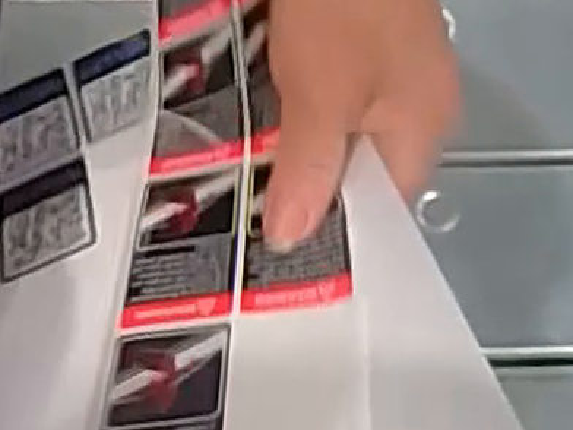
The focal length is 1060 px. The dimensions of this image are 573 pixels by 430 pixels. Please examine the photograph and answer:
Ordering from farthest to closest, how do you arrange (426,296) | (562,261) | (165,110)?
(562,261), (165,110), (426,296)

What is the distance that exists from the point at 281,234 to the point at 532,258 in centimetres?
22.0

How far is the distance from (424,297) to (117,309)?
0.10m

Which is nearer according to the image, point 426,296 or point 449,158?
point 426,296

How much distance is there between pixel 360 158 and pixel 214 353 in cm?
7.5

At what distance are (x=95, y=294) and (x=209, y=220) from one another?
1.67 inches

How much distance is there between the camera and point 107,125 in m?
0.40

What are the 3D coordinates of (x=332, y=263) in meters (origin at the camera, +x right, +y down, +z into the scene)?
(0.014, 0.015, 0.323)

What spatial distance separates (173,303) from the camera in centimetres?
32.8

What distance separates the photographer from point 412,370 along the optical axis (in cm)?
28.3

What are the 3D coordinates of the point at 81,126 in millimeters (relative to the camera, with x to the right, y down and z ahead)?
(-77, -34, 410)

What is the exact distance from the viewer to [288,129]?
319mm

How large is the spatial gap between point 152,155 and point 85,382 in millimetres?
97

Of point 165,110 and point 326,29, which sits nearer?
point 326,29

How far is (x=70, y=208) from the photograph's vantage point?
0.38 m

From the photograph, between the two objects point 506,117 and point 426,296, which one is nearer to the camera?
point 426,296

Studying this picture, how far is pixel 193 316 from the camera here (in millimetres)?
323

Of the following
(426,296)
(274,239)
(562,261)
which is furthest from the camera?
(562,261)

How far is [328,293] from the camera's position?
31.6cm

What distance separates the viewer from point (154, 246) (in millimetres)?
347

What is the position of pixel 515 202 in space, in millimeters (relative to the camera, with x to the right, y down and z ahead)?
(115, -6, 522)

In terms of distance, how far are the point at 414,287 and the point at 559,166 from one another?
252 millimetres

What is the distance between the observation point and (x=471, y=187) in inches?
20.67
